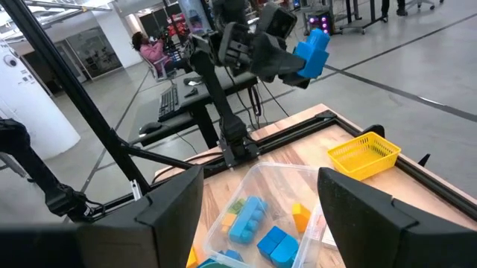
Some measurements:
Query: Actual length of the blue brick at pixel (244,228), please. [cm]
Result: Roughly 12.4 centimetres
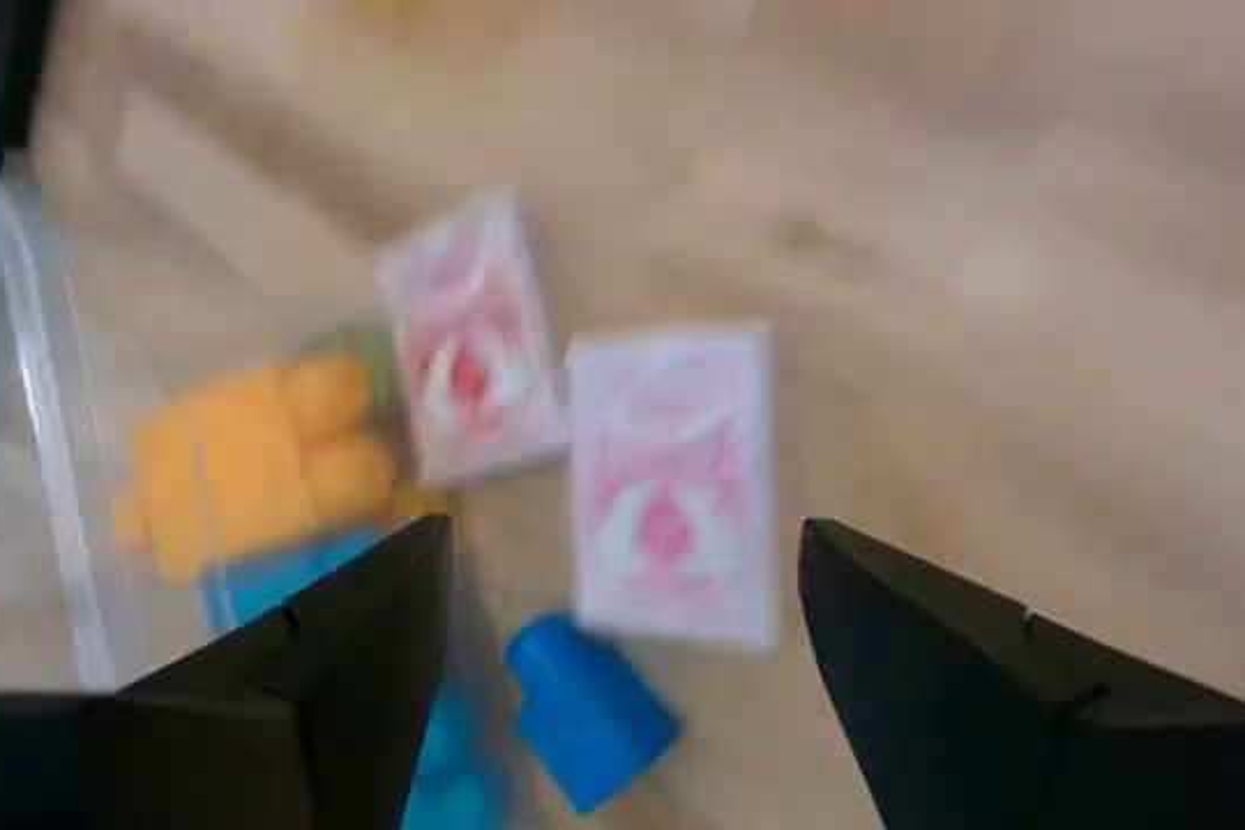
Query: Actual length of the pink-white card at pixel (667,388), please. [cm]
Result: Roughly 9.3 centimetres
